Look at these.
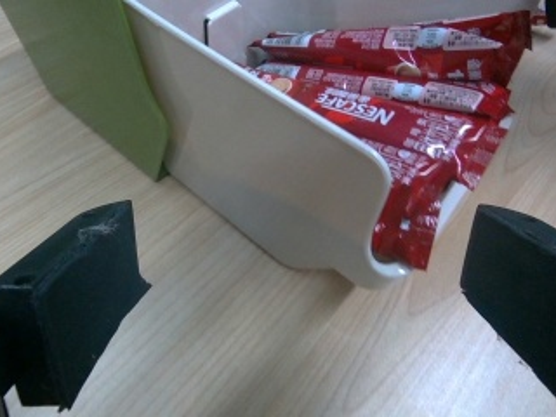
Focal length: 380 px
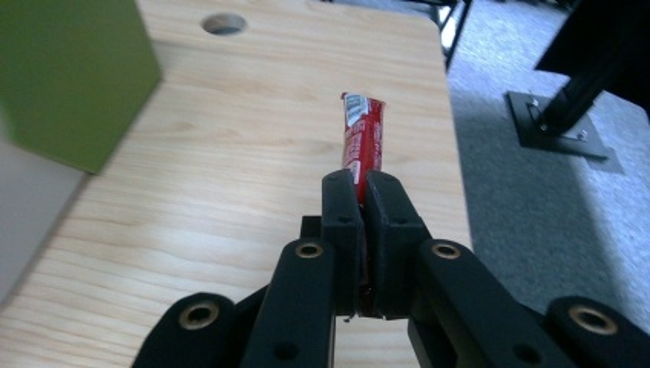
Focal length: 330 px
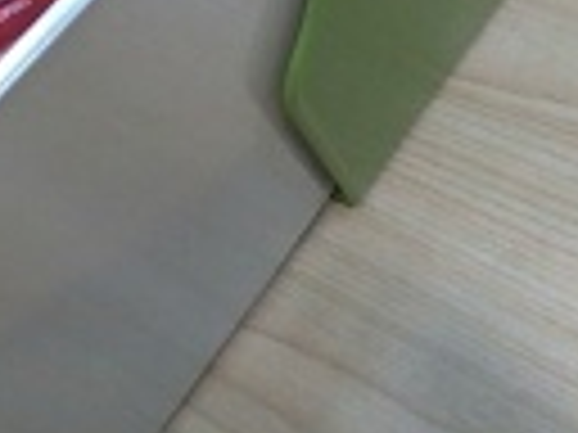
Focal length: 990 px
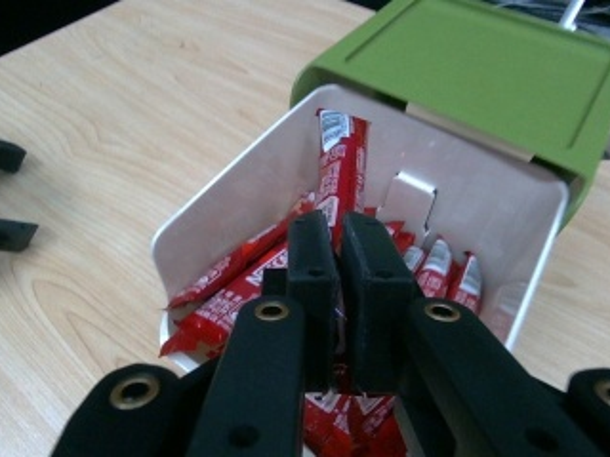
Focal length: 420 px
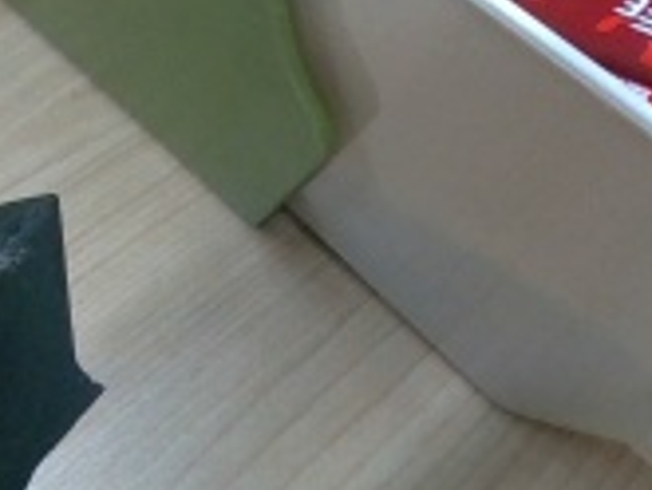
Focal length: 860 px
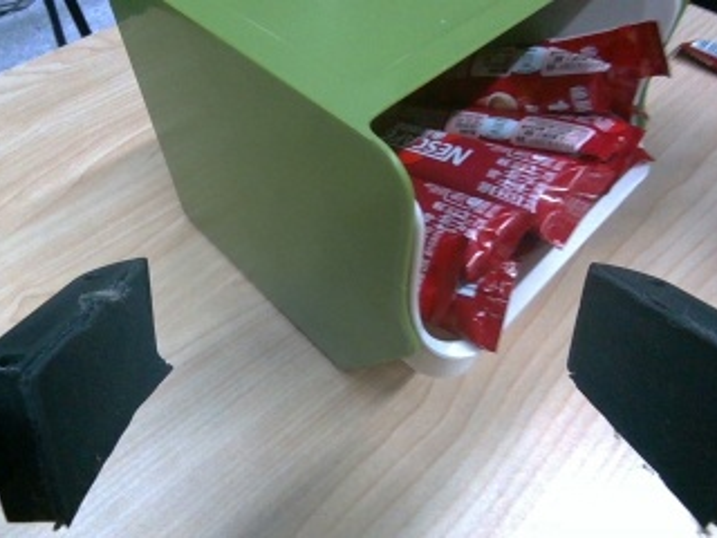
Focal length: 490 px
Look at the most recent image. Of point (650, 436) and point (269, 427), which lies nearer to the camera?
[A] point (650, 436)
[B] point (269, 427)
[A]
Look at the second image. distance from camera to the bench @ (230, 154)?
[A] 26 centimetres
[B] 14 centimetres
[A]
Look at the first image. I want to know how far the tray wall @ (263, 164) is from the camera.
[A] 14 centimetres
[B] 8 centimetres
[A]
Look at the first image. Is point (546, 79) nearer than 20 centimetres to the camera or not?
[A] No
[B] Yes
[A]
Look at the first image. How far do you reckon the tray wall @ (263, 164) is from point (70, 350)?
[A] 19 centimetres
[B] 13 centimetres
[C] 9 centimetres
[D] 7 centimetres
[C]
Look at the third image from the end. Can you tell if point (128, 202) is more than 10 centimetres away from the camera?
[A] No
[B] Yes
[B]
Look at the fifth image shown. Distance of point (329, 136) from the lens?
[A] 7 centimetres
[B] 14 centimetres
[B]
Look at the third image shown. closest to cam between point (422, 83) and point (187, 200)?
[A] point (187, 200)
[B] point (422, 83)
[A]
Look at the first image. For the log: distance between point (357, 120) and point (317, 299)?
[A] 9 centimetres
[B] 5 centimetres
[A]
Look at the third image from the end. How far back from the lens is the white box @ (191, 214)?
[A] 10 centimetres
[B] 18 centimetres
[B]
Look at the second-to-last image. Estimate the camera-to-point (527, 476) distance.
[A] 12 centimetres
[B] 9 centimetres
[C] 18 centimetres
[C]
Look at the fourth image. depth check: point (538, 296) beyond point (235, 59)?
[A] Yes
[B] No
[B]
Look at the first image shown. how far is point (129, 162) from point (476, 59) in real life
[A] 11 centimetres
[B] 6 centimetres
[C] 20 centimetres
[C]
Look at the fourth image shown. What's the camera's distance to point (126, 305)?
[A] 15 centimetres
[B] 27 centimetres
[B]
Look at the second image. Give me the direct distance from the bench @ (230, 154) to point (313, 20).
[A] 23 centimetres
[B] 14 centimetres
[A]
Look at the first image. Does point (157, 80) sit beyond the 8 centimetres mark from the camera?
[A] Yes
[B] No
[A]
